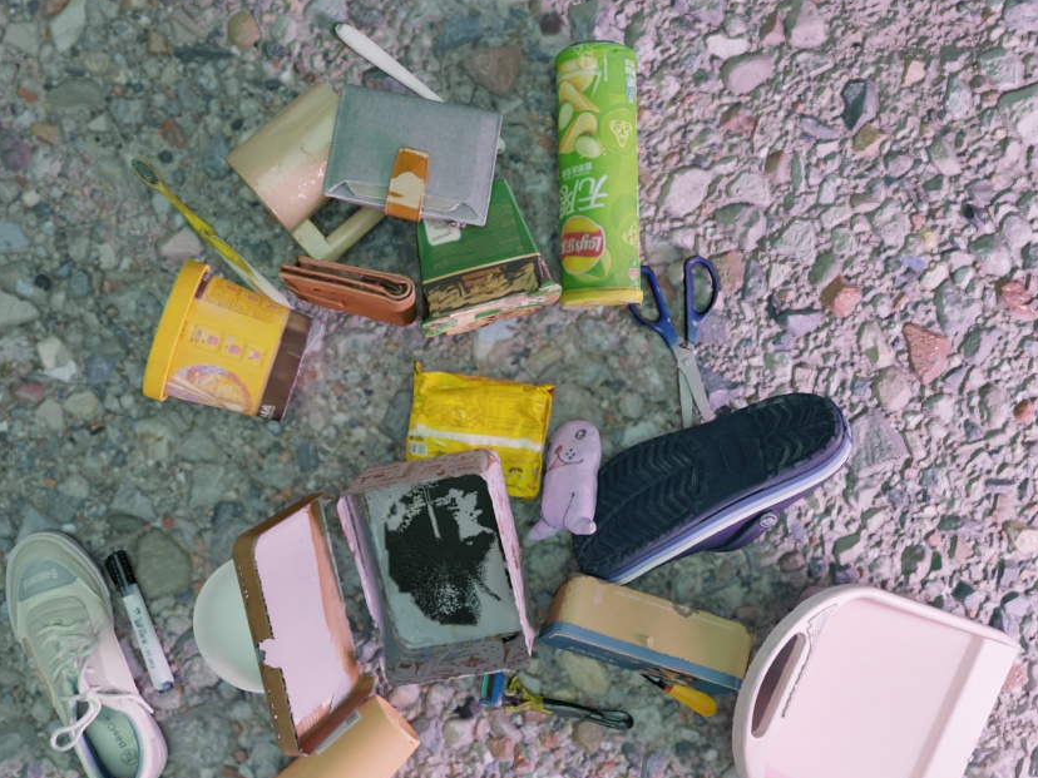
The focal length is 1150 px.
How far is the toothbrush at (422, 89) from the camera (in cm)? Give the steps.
Opposite edges: (335, 24), (501, 150)
Real size across the line of sight ≈ 18.1 cm
Size in pixels = sqrt((501 - 335)^2 + (150 - 24)^2) = 208 px
Distance = focal length * real size / size in pixels = 1150 * 18.1 / 208 = 100.1 cm
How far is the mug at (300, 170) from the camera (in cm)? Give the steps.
Opposite edges: (274, 116), (370, 230)
Real size across the line of sight ≈ 12.6 cm
Size in pixels = sqrt((370 - 274)^2 + (230 - 116)^2) = 149 px
Distance = focal length * real size / size in pixels = 1150 * 12.6 / 149 = 97.2 cm
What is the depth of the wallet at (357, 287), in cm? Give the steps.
Opposite edges: (280, 270), (416, 305)
Real size across the line of sight ≈ 11.5 cm
Size in pixels = sqrt((416 - 280)^2 + (305 - 270)^2) = 140 px
Distance = focal length * real size / size in pixels = 1150 * 11.5 / 140 = 94.5 cm
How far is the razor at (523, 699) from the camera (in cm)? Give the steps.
Opposite edges: (481, 687), (630, 714)
Real size across the line of sight ≈ 13.4 cm
Size in pixels = sqrt((630 - 481)^2 + (714 - 687)^2) = 151 px
Distance = focal length * real size / size in pixels = 1150 * 13.4 / 151 = 102.1 cm
